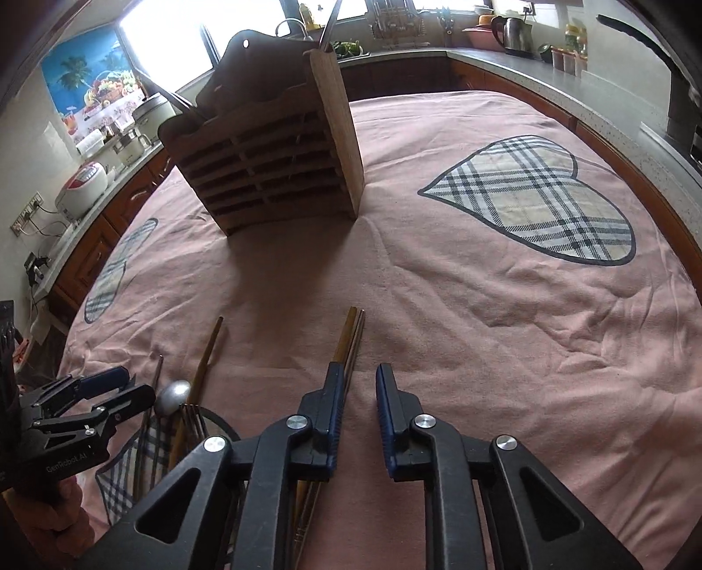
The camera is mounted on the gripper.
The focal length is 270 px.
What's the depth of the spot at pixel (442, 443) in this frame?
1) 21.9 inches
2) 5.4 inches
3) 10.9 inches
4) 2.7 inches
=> 4
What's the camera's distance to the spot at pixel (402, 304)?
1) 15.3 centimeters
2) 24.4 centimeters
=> 1
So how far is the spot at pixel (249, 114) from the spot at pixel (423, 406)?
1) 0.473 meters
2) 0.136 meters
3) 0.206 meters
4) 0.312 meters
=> 3
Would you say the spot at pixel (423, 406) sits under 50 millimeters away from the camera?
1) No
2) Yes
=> 1
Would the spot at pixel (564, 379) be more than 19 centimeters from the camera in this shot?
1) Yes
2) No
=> 2
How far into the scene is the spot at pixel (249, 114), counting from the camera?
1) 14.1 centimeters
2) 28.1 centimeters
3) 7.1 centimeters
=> 1
